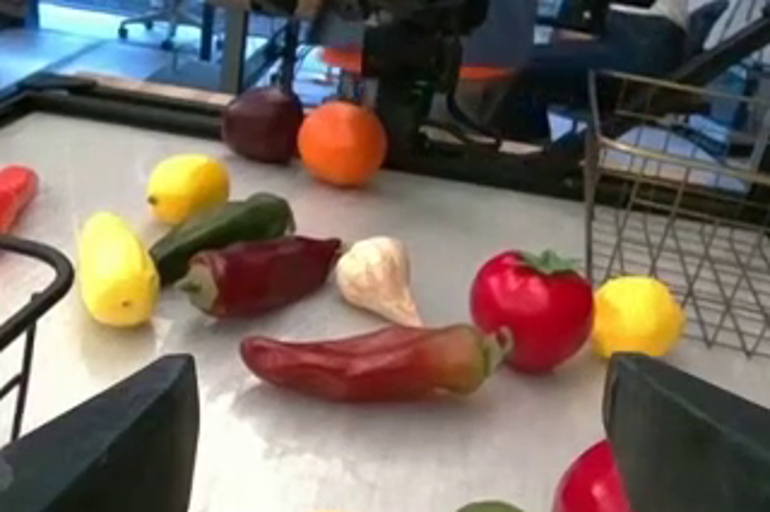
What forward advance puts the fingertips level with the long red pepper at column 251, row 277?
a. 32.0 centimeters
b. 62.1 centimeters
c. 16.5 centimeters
a
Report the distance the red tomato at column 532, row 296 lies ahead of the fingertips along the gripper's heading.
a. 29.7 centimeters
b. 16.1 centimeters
a
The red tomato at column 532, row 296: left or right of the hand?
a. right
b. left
a
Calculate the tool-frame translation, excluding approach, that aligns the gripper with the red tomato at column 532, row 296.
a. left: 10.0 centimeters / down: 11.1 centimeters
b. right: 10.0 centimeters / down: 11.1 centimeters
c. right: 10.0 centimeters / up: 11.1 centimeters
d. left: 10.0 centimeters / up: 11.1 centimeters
b
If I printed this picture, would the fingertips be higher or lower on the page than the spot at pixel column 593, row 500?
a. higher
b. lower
a
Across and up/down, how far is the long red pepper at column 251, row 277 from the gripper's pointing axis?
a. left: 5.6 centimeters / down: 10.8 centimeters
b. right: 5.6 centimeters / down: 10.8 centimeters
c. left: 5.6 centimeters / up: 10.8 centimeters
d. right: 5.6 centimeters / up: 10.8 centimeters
a
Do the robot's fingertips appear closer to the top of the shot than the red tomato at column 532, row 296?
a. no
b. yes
a
